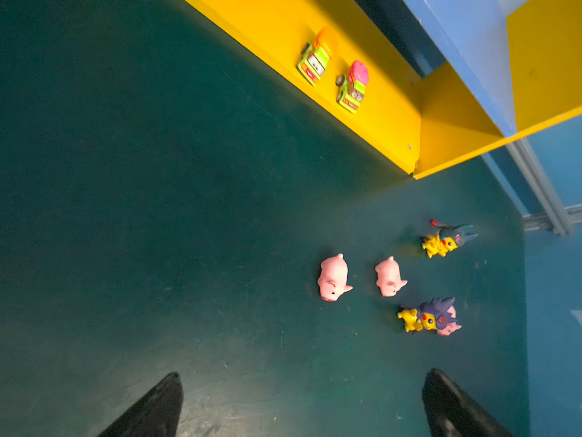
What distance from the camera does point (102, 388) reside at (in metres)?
0.164

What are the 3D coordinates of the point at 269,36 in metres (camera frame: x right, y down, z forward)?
(-0.023, -0.186, 0.287)

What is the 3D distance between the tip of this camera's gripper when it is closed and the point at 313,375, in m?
0.181

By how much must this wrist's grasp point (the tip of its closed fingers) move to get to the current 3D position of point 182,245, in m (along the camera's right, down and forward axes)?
(-0.095, -0.036, 0.116)

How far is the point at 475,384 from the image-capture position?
0.400 m

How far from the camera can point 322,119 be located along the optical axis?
1.052 ft

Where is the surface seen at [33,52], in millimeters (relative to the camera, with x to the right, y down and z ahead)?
(-176, -106, 187)

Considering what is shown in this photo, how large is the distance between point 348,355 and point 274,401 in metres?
0.098

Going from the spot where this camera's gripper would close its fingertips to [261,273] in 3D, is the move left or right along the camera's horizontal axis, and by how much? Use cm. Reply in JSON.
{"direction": "left", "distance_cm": 3.3}

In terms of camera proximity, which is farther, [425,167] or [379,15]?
[379,15]

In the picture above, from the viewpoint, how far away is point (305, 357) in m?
0.243

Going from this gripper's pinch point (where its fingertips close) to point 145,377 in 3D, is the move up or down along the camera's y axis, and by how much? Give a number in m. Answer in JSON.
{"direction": "down", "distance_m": 0.051}

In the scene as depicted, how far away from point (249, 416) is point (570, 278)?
2.904ft

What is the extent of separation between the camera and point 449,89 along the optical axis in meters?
0.405

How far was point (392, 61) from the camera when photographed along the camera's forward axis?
1.356 feet

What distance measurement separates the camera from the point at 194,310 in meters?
0.202

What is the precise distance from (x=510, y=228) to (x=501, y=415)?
409 mm

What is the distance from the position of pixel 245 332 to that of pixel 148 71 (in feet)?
0.744

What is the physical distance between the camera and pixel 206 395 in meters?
0.192

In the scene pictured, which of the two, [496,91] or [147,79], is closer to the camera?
[147,79]

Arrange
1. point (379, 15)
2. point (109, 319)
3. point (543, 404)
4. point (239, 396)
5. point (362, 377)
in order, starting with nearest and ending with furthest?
1. point (109, 319)
2. point (239, 396)
3. point (362, 377)
4. point (379, 15)
5. point (543, 404)

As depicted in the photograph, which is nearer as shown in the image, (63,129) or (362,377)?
(63,129)

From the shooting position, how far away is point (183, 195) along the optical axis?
8.53 inches

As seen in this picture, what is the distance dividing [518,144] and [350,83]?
48.5cm

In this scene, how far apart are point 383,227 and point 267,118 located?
20.5 cm

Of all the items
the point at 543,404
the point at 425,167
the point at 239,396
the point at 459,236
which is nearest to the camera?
the point at 239,396

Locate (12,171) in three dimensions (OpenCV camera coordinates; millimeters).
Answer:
(-176, -28, 168)
